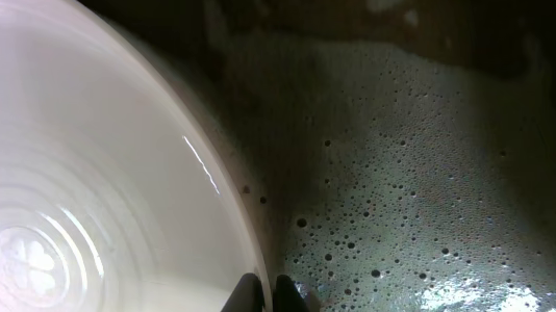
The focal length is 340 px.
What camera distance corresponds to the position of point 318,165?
90 millimetres

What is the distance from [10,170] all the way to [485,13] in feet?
0.467

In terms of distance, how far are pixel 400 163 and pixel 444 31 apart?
0.032 metres

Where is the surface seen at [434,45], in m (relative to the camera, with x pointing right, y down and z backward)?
(0.036, -0.025, -0.080)

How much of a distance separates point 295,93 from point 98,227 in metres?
0.077

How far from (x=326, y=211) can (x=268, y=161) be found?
2.1 centimetres

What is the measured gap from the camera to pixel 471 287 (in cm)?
8.9

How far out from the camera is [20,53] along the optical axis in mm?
98

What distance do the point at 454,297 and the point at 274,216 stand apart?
0.053 meters

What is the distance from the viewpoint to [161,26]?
9.1 cm

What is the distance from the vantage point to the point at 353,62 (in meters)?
0.084

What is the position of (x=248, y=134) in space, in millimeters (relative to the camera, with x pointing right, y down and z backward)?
(-8, -6, -92)

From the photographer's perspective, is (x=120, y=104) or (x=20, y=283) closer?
(x=120, y=104)

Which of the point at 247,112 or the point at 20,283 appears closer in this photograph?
the point at 247,112

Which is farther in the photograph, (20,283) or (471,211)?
(20,283)

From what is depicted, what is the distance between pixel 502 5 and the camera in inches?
2.97

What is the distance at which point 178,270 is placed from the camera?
0.104 m

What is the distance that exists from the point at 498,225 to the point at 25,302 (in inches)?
6.16

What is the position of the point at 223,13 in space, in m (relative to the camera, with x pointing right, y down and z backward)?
(-0.014, -0.037, -0.087)

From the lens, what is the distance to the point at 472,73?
79mm

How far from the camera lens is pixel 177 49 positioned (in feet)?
0.299
